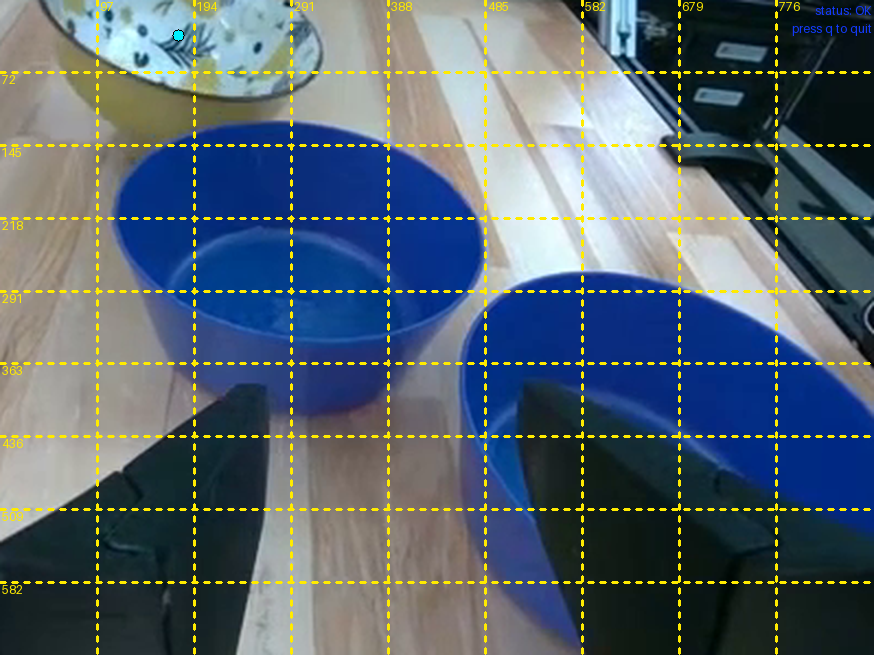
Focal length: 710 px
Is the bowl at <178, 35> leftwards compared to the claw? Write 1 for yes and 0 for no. 1
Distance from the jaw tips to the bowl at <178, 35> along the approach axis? Measured along the approach axis, the fingertips are short of the bowl at <178, 35> by 0.273 m.
